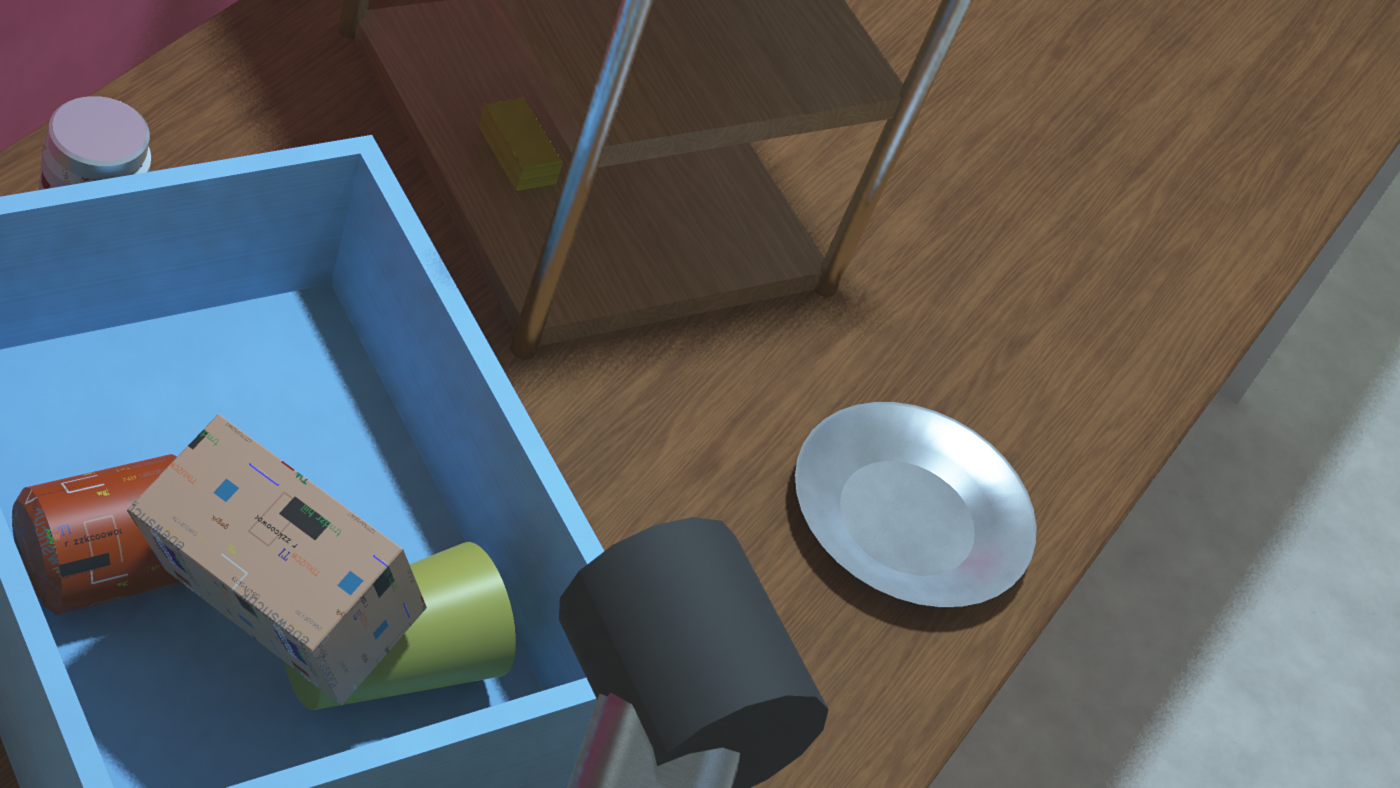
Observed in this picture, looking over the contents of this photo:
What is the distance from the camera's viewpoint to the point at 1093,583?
2401 millimetres

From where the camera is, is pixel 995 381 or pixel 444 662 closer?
pixel 444 662

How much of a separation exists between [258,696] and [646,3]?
43.0 cm

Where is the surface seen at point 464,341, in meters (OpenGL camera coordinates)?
(-0.132, 0.030, -1.306)

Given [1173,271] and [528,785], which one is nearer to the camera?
[528,785]

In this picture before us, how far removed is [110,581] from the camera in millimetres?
1231

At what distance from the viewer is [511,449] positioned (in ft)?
4.205

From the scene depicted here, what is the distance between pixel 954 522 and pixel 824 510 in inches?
3.59

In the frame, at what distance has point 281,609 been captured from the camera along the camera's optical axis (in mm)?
1138

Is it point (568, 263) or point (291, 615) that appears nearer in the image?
point (291, 615)

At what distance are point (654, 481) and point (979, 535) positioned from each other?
0.695 ft

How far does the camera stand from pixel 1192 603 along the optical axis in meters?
2.421

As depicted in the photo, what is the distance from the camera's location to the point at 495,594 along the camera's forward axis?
49.37 inches

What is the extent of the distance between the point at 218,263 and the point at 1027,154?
2.105ft

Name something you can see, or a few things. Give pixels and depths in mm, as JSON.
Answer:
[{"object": "plate", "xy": [915, 504], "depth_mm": 1477}, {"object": "box", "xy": [279, 558], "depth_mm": 1150}]

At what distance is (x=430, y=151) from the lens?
154.2 centimetres

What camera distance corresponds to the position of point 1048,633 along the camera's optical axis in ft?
7.683

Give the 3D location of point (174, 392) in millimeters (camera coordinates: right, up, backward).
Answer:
(-312, 1, -1376)
